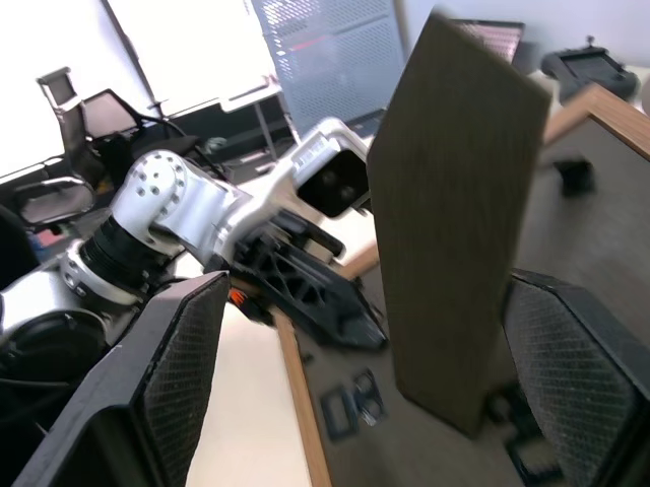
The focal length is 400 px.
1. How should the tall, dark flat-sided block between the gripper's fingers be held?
Grip it evenly by its opposite sides
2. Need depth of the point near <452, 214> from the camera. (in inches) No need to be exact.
4 inches
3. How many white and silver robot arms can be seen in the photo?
There is one white and silver robot arm in view.
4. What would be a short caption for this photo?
Robot arm beside a wood-framed work surface
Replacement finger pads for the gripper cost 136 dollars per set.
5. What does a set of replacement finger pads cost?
A set of replacement finger pads costs 136 dollars.
